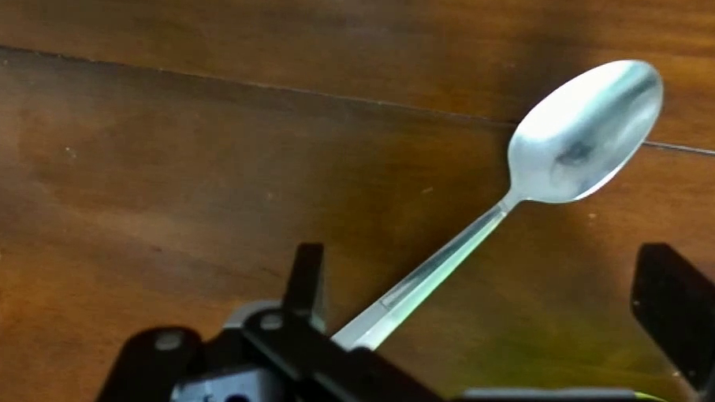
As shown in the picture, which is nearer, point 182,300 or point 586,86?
point 586,86

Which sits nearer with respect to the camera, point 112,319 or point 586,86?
point 586,86

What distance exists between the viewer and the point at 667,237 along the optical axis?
0.201 m

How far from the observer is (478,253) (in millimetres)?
204

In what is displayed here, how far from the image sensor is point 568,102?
7.56 inches

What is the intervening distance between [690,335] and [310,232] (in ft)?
0.397

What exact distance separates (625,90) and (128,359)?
166mm

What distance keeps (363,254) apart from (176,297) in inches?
2.73

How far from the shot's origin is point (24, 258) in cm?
21.2

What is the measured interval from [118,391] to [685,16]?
201 millimetres

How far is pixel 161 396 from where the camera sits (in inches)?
3.68

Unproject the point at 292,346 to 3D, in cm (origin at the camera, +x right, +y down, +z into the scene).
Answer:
(-1.2, 2.7, 10.7)

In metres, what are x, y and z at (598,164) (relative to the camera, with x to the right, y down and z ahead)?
(0.081, -0.012, 0.191)

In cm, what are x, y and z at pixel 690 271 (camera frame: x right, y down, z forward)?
(7.9, 1.7, 13.4)

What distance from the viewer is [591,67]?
0.195m

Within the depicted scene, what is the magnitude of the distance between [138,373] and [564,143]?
0.151 metres

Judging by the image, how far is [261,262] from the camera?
0.684 ft

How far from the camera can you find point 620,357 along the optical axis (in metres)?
0.206

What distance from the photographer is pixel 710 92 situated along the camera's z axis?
0.194 m

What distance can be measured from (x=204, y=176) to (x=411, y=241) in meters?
0.077

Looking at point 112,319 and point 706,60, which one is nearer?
point 706,60
